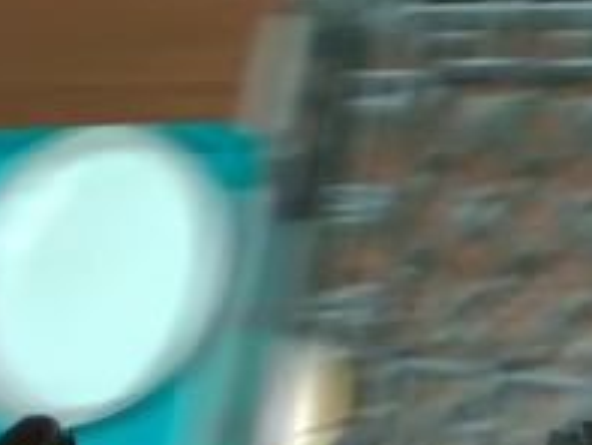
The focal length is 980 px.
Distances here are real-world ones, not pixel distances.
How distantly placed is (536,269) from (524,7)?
0.148 m

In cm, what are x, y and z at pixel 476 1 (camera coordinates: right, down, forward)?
(10.3, -12.6, 54.3)

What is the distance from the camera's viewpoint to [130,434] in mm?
553

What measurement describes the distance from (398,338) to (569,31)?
0.190m

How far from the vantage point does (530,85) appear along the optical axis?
0.524m

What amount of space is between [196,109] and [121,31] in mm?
100

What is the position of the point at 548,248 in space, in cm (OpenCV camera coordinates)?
(12.7, 1.2, 49.2)

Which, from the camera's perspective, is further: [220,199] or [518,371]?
[220,199]

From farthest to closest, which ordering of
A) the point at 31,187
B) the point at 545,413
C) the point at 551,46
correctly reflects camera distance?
the point at 31,187 > the point at 551,46 > the point at 545,413

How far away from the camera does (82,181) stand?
2.071ft

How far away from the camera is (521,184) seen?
0.509m

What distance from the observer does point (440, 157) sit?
0.532 m

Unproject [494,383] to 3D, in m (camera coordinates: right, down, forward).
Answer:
(0.095, 0.076, 0.478)

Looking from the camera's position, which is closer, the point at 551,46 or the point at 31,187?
the point at 551,46

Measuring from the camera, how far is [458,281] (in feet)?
1.657

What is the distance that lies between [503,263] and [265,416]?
0.462 ft

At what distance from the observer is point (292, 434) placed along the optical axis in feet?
1.546

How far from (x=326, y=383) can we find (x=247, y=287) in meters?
0.065

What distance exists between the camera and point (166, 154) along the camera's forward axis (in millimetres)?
604

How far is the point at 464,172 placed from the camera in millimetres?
526

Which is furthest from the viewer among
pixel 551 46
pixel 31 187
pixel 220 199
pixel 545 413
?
pixel 31 187

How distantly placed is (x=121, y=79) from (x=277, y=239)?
23.7 centimetres

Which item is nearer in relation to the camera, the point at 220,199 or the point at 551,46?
the point at 551,46
